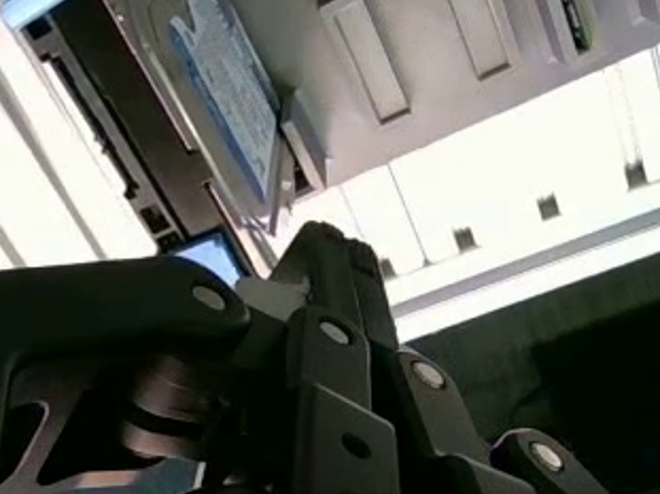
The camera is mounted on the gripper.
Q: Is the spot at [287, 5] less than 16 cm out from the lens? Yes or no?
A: no
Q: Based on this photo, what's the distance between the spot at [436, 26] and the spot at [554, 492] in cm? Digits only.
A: 26.5
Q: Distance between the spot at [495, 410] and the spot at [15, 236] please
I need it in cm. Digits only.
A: 121.9
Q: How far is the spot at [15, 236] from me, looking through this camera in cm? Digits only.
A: 39.2
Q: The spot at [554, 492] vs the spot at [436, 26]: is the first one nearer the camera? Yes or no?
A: yes
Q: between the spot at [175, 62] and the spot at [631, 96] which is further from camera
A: spot at [631, 96]
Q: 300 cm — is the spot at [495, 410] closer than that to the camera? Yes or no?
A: yes
